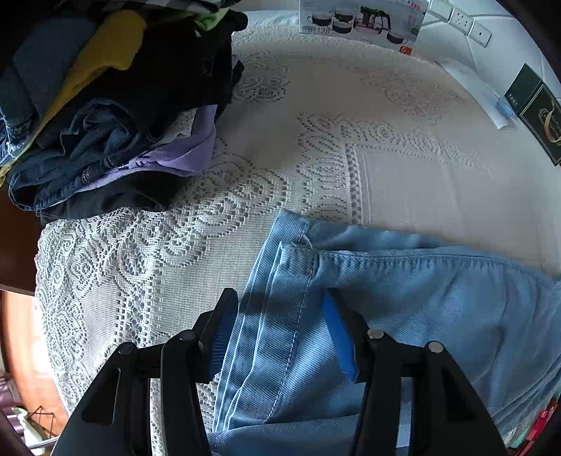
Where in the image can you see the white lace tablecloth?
[196,228]

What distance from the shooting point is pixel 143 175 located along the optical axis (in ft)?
0.36

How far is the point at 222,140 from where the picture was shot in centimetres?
15.6

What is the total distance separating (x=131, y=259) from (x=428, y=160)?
25.4cm

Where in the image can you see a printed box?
(361,21)

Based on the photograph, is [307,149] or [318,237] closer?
[318,237]

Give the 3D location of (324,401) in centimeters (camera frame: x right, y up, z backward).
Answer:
(2.6, -9.2, -9.3)

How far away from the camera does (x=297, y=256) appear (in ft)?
0.38

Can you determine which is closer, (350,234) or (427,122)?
(350,234)

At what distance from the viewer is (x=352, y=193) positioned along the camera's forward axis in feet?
0.46

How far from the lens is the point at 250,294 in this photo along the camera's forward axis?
0.378 ft

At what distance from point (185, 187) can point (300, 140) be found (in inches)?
3.66

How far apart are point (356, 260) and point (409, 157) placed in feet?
0.36

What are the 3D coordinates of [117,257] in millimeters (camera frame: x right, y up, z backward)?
(-122, -16, -130)

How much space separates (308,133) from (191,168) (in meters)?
0.09

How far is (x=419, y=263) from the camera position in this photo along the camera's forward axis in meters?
0.11

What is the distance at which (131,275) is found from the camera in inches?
4.99

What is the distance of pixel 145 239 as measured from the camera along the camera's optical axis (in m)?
0.13

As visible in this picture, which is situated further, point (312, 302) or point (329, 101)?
point (329, 101)
